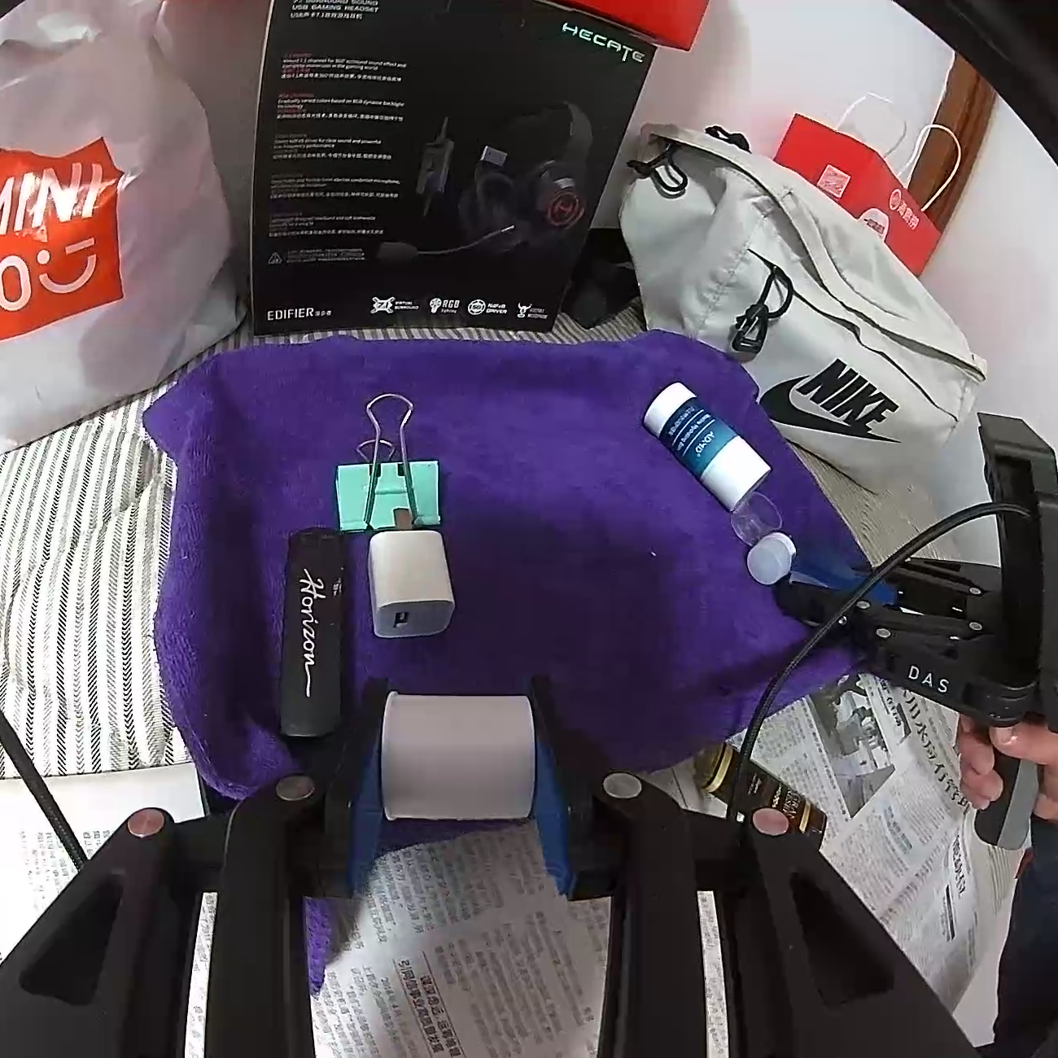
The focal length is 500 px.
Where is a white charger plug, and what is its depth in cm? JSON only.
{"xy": [409, 583], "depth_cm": 16.3}
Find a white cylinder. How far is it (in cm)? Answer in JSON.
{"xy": [458, 758], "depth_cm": 9.2}
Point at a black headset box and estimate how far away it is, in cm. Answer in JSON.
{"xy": [448, 163], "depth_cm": 20.8}
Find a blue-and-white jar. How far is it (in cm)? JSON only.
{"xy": [703, 447], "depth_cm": 24.7}
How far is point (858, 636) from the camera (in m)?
0.172
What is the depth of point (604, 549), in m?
0.222
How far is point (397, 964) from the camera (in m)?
0.121
